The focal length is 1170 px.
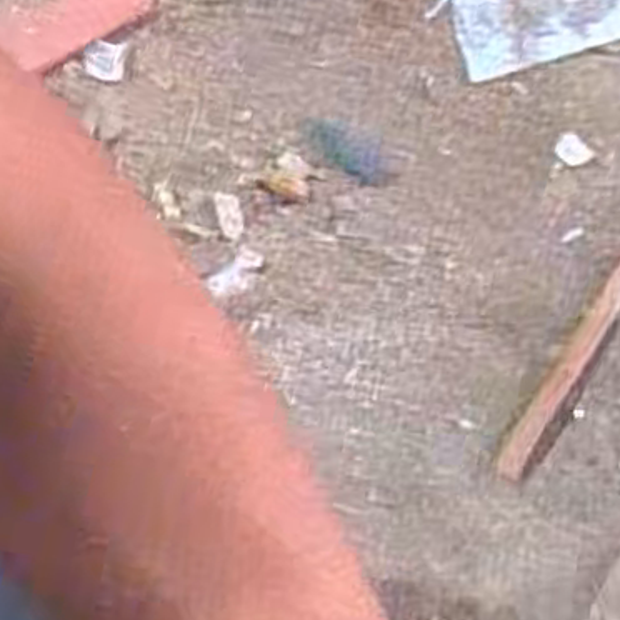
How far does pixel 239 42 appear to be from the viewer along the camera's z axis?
1.822 ft

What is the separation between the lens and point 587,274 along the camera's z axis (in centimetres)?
47.3

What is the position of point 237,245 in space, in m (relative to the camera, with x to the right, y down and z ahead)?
(-0.030, -0.027, 0.490)

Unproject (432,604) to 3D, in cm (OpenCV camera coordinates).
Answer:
(4.2, 10.0, 40.0)

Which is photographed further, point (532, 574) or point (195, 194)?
point (195, 194)

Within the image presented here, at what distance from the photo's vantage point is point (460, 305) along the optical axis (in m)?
0.471

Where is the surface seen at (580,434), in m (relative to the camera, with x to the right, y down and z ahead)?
(0.101, 0.046, 0.434)

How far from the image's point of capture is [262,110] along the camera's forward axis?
532 millimetres

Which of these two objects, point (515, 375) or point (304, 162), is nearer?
point (515, 375)

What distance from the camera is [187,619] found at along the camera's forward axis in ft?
0.826

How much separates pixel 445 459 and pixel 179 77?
22.8 centimetres

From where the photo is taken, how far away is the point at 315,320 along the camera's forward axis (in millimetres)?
469

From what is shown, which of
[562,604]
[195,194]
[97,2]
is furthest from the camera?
[97,2]

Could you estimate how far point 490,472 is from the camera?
42.8cm

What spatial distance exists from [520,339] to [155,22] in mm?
243

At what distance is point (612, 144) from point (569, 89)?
0.035 m

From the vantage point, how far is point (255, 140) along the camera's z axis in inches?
20.54

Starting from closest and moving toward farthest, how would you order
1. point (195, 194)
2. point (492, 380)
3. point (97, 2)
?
point (492, 380), point (195, 194), point (97, 2)

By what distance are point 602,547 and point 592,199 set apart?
0.520ft

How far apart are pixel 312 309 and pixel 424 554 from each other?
11.2 cm

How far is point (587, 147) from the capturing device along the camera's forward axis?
50.9 centimetres

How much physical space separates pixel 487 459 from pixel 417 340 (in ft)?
0.185

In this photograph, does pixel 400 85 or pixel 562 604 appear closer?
pixel 562 604
